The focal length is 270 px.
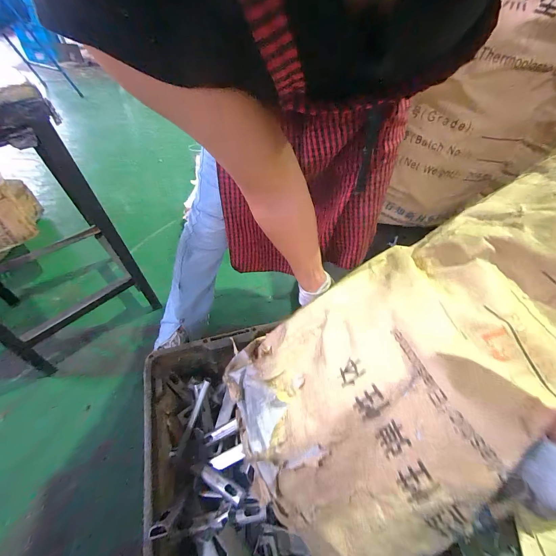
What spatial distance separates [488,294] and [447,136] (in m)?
0.396

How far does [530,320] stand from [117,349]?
0.934 metres

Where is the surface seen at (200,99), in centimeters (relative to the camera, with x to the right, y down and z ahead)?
(-6.4, -14.8, 22.1)

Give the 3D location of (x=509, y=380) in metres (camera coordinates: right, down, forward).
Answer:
(0.262, 0.117, 0.302)

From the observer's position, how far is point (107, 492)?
565 mm

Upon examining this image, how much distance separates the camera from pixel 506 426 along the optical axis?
26.0 centimetres

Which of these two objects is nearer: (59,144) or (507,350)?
(507,350)

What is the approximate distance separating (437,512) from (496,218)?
38.4 cm

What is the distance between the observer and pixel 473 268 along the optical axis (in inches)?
14.45

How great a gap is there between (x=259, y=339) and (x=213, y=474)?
0.939 feet

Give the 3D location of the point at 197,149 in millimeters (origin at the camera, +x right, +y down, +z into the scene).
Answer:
(-489, -779, 1625)

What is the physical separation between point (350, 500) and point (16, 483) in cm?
68.3

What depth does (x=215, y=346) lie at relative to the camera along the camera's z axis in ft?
2.153

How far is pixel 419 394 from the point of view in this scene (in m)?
0.316

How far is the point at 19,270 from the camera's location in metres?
0.854

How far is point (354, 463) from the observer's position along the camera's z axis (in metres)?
0.357

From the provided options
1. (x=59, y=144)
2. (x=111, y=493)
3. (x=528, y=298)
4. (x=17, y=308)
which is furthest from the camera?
(x=17, y=308)

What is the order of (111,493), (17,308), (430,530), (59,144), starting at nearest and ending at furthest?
(430,530), (59,144), (111,493), (17,308)

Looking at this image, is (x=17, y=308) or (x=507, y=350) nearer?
(x=507, y=350)

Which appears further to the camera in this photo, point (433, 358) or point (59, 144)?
point (59, 144)

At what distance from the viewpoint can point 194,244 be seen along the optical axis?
1.933ft

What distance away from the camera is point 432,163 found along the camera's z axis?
1.962 feet

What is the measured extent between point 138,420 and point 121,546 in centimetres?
22.1
